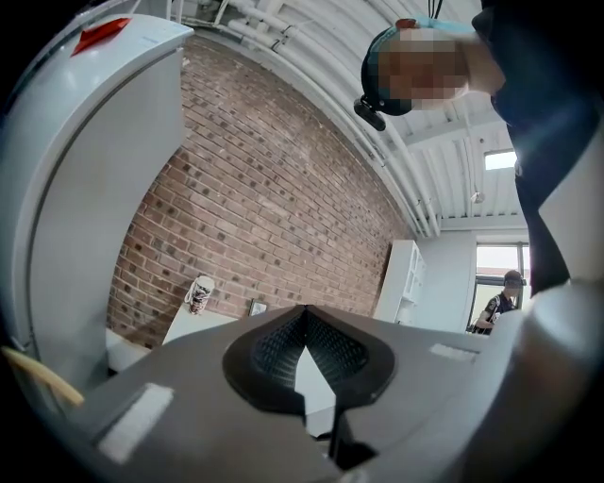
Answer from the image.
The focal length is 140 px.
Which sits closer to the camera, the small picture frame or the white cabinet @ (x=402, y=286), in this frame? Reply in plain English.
Of the small picture frame and the white cabinet @ (x=402, y=286), the one in front from the camera's view is the small picture frame.

